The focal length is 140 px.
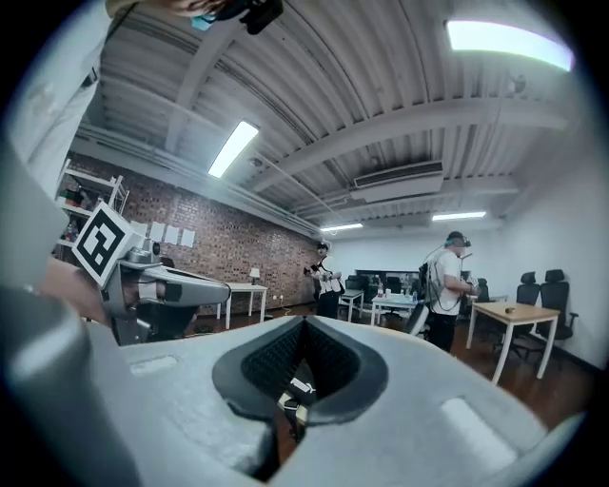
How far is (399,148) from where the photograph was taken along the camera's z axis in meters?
1.689

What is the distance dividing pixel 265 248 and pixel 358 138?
2959mm

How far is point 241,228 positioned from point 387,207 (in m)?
3.713

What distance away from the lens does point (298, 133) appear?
5.492 feet

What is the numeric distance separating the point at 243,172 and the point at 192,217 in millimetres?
1284

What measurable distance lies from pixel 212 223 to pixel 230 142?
1.780 meters

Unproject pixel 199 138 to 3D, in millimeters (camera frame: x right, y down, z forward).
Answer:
(-1678, -1634, 1605)

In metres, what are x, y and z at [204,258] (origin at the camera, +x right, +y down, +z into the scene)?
(-1.927, 0.263, 2.326)

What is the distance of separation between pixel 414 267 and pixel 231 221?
4986 mm

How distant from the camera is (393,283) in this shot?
12.976 ft

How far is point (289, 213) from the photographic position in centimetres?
346.8

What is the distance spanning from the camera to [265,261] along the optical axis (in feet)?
11.359

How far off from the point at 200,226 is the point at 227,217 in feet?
1.976

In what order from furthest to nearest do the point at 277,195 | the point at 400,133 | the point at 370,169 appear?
the point at 277,195 > the point at 370,169 > the point at 400,133

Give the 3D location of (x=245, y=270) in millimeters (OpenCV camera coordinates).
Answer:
(-1374, 588, 3012)

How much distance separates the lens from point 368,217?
4.305 m

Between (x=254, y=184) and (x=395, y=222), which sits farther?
(x=395, y=222)

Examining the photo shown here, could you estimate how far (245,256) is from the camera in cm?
301.5

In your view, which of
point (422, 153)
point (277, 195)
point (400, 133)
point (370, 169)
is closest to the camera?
point (400, 133)

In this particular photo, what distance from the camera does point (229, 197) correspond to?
2.757m

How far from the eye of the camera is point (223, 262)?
102.90 inches

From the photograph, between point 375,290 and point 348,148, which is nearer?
point 348,148

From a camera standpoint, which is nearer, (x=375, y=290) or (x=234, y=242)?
(x=234, y=242)
